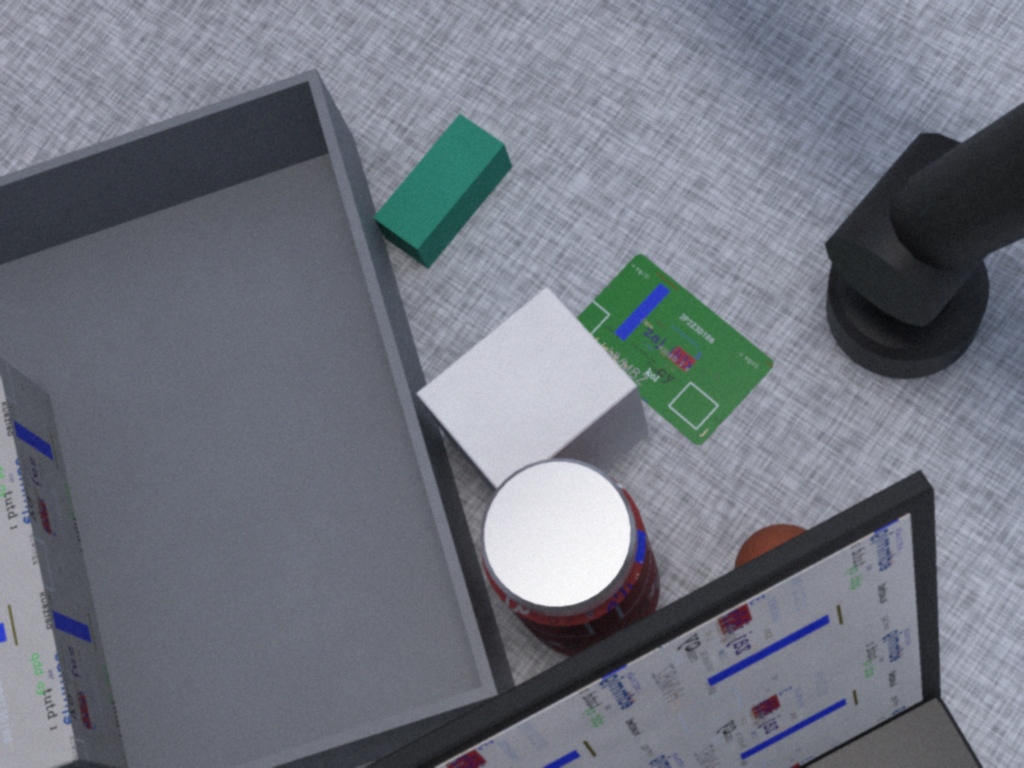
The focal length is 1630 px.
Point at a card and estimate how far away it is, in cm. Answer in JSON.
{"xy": [674, 348], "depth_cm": 76.7}
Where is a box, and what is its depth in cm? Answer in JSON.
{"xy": [536, 396], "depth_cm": 68.8}
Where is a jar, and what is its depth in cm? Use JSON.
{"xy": [568, 553], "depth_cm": 62.2}
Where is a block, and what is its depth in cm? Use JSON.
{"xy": [443, 191], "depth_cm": 77.9}
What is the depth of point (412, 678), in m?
0.737
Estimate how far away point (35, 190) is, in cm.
77.2
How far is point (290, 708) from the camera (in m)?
0.741
